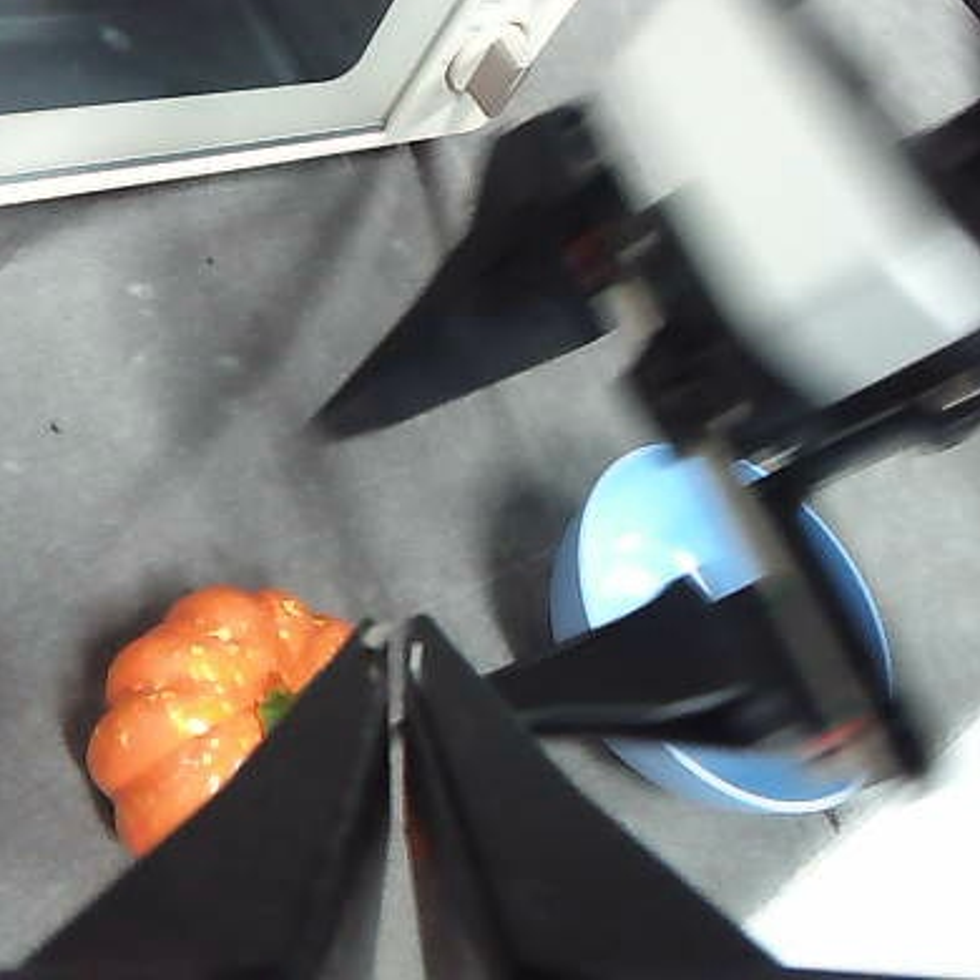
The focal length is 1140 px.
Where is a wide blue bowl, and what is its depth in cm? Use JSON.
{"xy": [657, 521], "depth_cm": 46.3}
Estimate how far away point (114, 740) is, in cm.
31.2
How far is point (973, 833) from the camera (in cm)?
47.7
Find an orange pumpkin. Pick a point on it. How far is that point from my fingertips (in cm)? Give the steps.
Where the fingertips would meet: pixel (407, 652), depth: about 12.3 cm
Orange pumpkin: pixel (209, 679), depth: about 32.4 cm
Forward = object depth - fingertip depth = 32.4 - 12.3 = 20.1 cm
Right of the fingertips: about -5.4 cm
Down from the fingertips: about 5.6 cm
Straight-line distance = sqrt(forward^2 + right^2 + down^2) = sqrt(20.1^2 + (-5.4)^2 + 5.6^2) = 21.6 cm
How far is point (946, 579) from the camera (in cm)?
55.6
